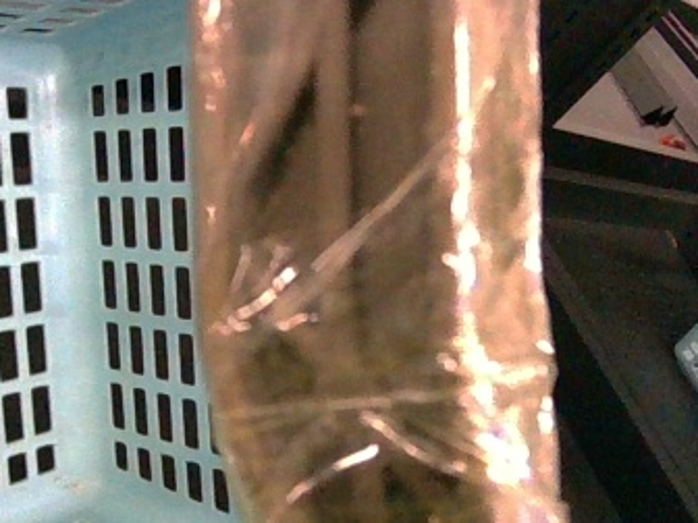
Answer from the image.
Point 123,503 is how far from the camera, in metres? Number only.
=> 0.355
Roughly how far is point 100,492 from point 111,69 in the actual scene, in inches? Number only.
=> 7.3
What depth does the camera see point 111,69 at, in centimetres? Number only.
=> 31.8
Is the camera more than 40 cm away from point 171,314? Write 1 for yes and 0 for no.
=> 0
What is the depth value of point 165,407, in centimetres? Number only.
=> 33.3
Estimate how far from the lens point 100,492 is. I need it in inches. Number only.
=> 14.2
